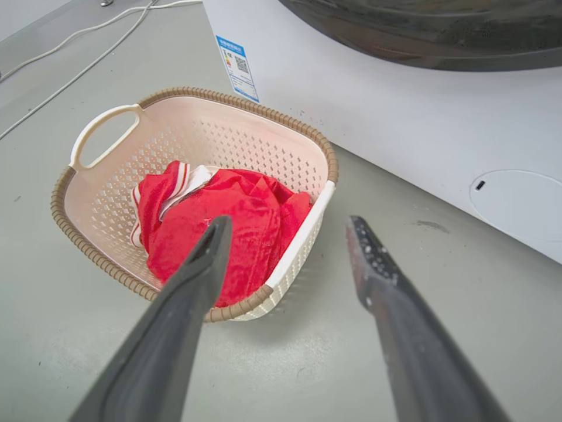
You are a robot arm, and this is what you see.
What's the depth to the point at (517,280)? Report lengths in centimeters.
about 38.1 centimeters
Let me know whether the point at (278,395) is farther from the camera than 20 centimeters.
yes
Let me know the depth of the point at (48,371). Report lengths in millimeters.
about 380 millimeters
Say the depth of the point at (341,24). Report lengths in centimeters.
about 24.8 centimeters
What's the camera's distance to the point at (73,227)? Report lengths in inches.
about 13.4 inches
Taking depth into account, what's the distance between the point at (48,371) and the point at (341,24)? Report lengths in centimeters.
about 54.2 centimeters
